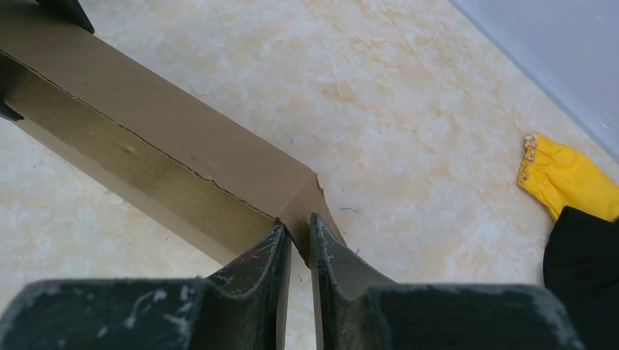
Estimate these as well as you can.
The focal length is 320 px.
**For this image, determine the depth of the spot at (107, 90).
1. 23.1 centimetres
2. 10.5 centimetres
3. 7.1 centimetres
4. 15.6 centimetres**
4.

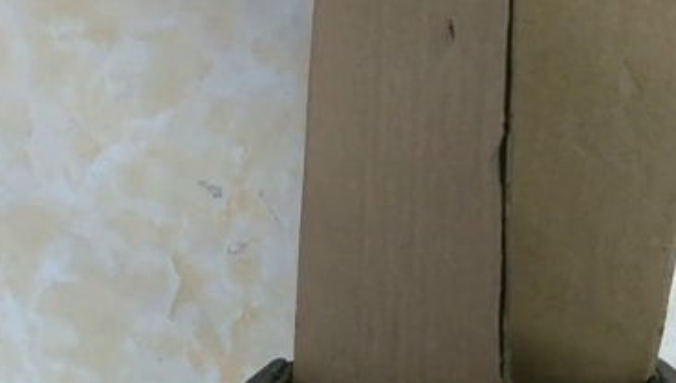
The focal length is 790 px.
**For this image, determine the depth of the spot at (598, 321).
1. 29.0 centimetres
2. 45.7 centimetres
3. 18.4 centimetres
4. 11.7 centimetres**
4.

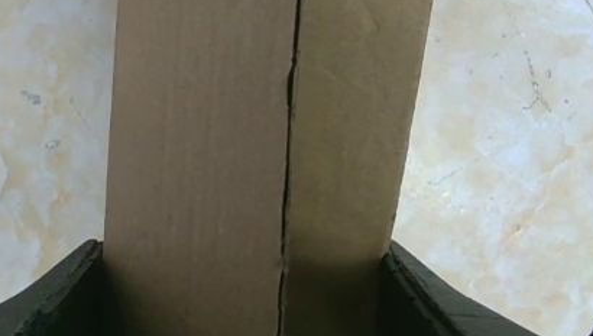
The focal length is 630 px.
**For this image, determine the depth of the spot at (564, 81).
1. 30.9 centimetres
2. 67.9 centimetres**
1.

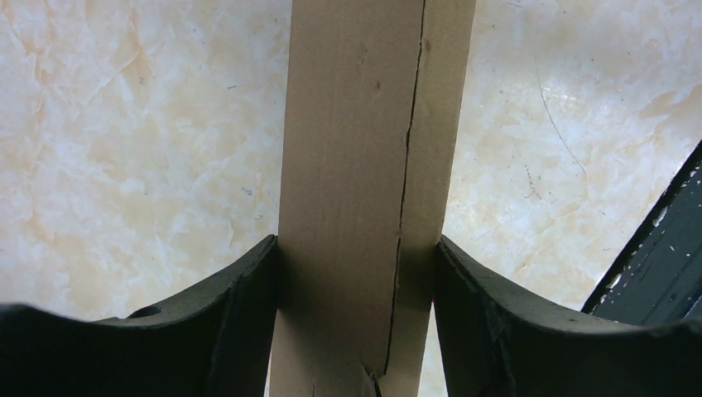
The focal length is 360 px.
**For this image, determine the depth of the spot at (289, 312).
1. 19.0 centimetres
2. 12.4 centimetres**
2.

